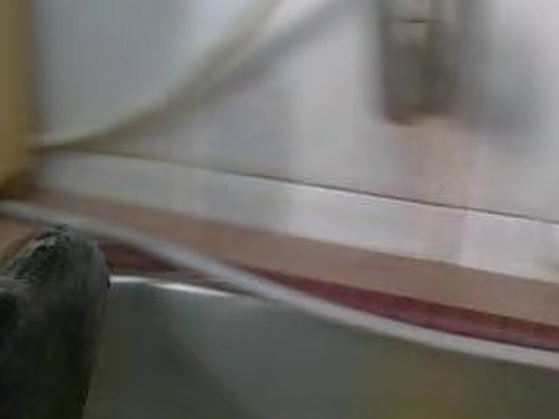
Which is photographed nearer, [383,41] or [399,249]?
[383,41]

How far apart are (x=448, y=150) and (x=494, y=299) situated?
0.093 m

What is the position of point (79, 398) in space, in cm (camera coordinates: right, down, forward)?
(-2.3, 2.2, 9.1)

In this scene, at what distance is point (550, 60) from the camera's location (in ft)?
1.398

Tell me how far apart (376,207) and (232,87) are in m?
0.121

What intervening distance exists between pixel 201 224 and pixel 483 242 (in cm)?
18.5

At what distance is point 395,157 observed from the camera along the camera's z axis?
1.561 feet

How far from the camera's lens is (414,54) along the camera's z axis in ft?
1.263

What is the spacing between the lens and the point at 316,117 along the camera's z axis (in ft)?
1.597

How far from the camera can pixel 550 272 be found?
450 mm

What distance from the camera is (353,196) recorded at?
0.491m

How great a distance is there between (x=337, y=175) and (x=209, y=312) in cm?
12.1

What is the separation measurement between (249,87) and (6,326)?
43.7 centimetres

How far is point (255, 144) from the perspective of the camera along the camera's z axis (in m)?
0.508

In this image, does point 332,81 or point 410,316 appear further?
point 332,81

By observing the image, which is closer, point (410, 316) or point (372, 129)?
point (410, 316)

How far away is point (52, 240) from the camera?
94 mm

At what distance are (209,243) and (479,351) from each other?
0.610ft

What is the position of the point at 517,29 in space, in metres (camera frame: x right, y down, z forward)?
(0.132, -0.099, 0.428)

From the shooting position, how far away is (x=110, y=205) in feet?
1.784

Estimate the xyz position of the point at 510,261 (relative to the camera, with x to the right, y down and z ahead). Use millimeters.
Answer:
(138, 31, 461)
